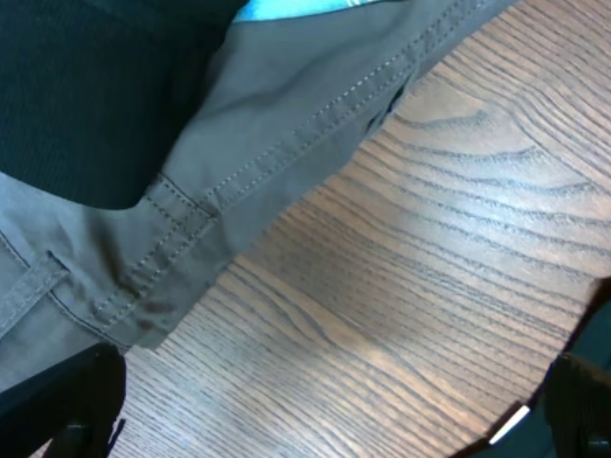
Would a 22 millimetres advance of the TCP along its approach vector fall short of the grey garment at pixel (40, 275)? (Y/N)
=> Y
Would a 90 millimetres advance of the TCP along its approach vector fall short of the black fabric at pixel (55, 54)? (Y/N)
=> N
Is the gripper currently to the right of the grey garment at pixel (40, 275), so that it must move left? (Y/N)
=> Y
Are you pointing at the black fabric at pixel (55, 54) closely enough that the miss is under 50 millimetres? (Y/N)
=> N
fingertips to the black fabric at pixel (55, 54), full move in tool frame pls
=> left 71 millimetres, up 59 millimetres, forward 47 millimetres
